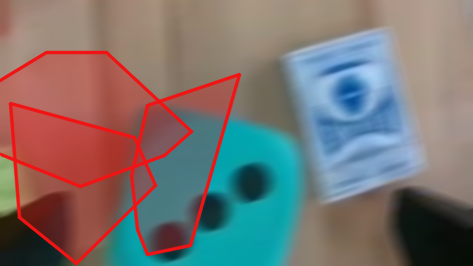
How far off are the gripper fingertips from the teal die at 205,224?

Measured from the fingertips, the teal die at 205,224 is 10.2cm away.

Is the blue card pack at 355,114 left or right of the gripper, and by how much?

I need to move sideways to line up with the blue card pack at 355,114, and the move is 8.3cm right.

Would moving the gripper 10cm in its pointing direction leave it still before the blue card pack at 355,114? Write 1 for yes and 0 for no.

1

